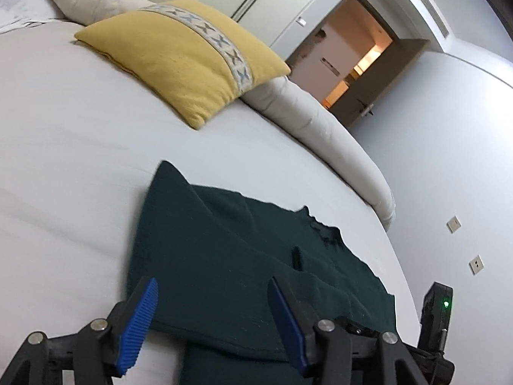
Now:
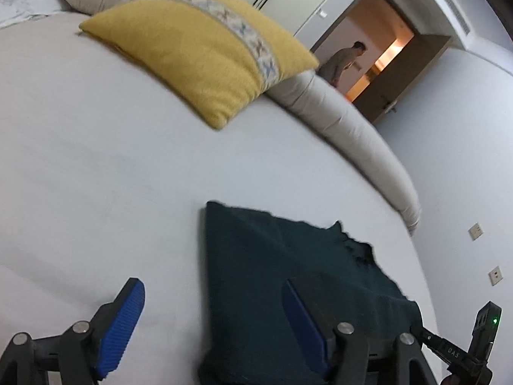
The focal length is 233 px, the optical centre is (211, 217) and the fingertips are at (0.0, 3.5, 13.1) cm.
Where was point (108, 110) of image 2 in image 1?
[105, 109]
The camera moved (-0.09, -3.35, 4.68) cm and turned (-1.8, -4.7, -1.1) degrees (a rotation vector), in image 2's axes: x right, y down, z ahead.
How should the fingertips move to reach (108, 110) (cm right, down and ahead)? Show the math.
Same point in image 1: (105, 109)
Lens distortion: too large to triangulate
Depth by eye ≈ 23.4 cm
Right of the camera ≈ -12.2 cm
Down from the camera ≈ -12.6 cm
Offset = (right, down, depth) − fingertips = (-12.2, -12.6, 23.4) − (0.0, 3.5, 13.1) = (-12.2, -16.1, 10.3) cm
Would the fingertips close on that exact spot? no
